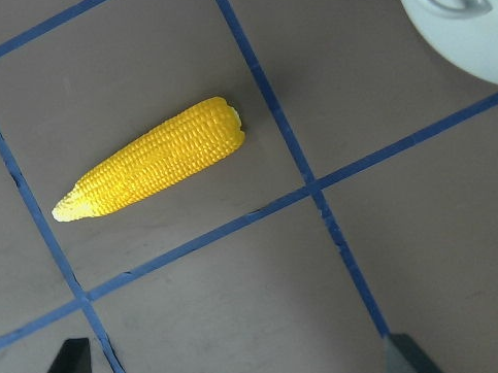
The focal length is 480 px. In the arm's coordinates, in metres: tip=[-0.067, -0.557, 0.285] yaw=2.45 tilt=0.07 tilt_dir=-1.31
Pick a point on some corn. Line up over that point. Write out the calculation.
Corn: at (205, 133)
Where the gripper would land: (227, 218)
Gap right in the picture ≈ -0.018 m
Gap up in the picture ≈ 0.078 m
Picture right, in the arm's axes = (cos(yaw), sin(yaw)) = (cos(2.45), sin(2.45)) = (-0.770, 0.638)
Picture up, in the arm's axes = (-sin(yaw), cos(yaw)) = (-0.638, -0.770)
Move = gap right · picture right + gap up · picture up = -0.018 · (-0.770, 0.638) + 0.078 · (-0.638, -0.770) = (-0.036, -0.072) m
Goal = tip + move = (-0.067, -0.557) + (-0.036, -0.072) = (-0.103, -0.629) m
Length of the move = √((-0.036)² + (-0.072)²) = 0.080 m
Lined up to begin with (within 0.02 m)? 0.080 ≥ 0.02, so no
